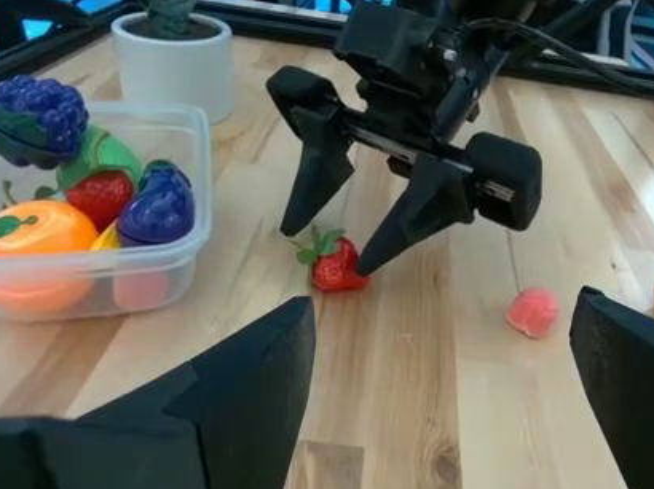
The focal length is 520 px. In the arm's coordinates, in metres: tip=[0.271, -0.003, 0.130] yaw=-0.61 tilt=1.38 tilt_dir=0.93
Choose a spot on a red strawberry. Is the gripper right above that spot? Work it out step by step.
Red strawberry: pixel (337, 266)
Going straight down, the gripper lands: below the image
Error right in the image ~ -0.026 m
Error up in the image ~ 0.156 m
Image right, in the arm's axes = (cos(yaw), sin(yaw)) = (cos(-0.61), sin(-0.61)) = (0.820, -0.573)
Image up, in the arm's axes = (-sin(yaw), cos(yaw)) = (0.573, 0.820)
Move = error right * image right + error up * image up = -0.026 * (0.820, -0.573) + 0.156 * (0.573, 0.820) = (0.068, 0.143) m
Goal = tip + move = (0.271, -0.003) + (0.068, 0.143) = (0.339, 0.140) m
Distance to move = sqrt(0.068**2 + 0.143**2) = 0.158 m
Lined up (within 0.02 m)? 0.158 >= 0.02, so no
